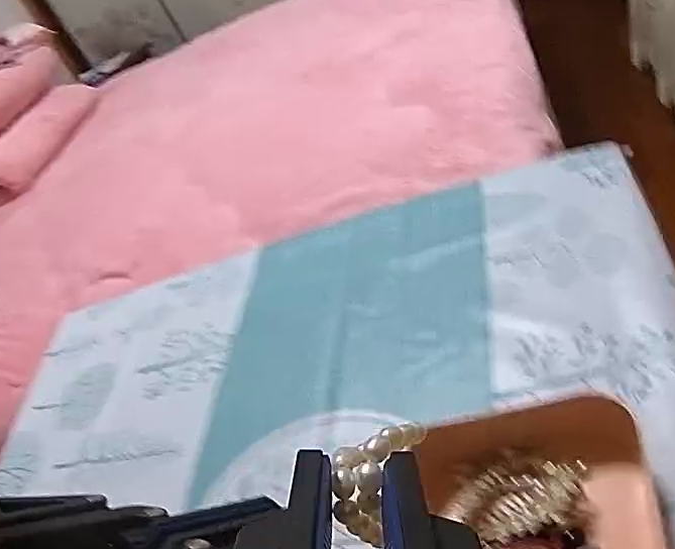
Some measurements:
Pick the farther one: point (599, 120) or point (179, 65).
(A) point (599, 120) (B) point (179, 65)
(B)

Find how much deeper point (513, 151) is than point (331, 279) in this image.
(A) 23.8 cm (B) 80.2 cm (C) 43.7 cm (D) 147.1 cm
(A)

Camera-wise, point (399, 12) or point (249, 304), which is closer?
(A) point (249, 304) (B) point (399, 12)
(A)

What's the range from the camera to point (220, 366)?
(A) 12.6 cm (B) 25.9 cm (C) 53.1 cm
(C)

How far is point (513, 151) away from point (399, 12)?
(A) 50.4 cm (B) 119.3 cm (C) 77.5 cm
(C)

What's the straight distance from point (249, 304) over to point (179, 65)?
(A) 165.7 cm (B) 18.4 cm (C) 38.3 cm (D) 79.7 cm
(A)

